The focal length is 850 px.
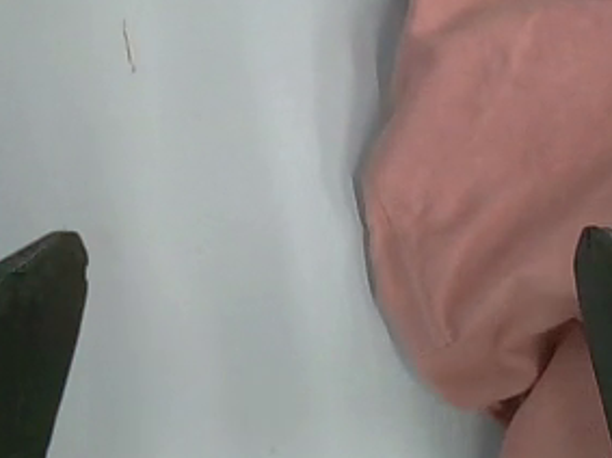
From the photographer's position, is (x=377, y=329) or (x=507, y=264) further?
(x=377, y=329)

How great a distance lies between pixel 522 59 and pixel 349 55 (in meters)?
0.082

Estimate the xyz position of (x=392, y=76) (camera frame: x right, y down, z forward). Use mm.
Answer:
(39, -69, 378)

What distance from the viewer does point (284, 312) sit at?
1.247ft

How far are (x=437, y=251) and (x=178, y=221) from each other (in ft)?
0.376

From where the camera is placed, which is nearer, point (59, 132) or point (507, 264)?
point (507, 264)

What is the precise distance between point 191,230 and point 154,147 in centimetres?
4.1

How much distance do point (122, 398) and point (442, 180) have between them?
16.3 cm

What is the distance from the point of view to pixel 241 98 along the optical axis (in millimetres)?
390

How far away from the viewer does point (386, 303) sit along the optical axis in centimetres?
37.6

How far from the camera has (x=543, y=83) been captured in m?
0.371

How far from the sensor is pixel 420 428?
0.383 metres

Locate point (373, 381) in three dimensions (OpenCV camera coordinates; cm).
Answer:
(3.0, 6.7, 38.2)

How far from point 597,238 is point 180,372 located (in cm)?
26.0

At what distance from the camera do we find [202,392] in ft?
1.214

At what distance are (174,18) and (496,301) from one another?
0.194m

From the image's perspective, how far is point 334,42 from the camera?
0.401 meters

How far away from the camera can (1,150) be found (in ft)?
1.211

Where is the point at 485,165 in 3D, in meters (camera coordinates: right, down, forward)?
(0.077, -0.028, 0.360)

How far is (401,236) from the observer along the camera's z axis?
0.362 metres
